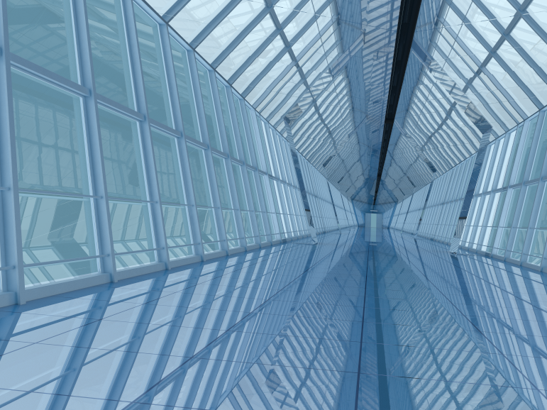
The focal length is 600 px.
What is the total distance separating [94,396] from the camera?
3238 mm

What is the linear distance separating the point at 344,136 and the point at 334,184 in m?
37.2

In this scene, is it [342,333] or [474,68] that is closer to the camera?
[342,333]

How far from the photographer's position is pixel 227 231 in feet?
90.9

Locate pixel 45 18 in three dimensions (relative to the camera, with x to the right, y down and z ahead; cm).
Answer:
(-1492, -1173, 3803)

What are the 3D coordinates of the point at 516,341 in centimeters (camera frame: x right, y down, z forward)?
(196, 105, 531)

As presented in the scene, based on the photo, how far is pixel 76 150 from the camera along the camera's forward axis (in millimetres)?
32803

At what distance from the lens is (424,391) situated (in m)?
3.64

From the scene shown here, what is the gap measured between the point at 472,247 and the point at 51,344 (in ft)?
61.1

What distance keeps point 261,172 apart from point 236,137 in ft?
10.0

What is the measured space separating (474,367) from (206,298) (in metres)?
3.20

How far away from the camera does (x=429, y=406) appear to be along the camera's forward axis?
3373mm

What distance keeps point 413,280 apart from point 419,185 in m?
48.5

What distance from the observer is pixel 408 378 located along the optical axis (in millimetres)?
3907

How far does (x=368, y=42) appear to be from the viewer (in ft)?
31.4

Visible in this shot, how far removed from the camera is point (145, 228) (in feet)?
91.6

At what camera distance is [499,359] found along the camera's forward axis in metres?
4.59

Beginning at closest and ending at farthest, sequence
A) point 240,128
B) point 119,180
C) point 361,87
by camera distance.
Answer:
point 361,87 → point 119,180 → point 240,128

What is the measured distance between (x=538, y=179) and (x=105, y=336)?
49.1ft

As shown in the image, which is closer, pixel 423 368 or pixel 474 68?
pixel 423 368

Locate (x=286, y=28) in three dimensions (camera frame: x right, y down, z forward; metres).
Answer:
(0.20, -2.93, 9.95)

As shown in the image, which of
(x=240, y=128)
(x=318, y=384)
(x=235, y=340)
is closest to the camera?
(x=318, y=384)
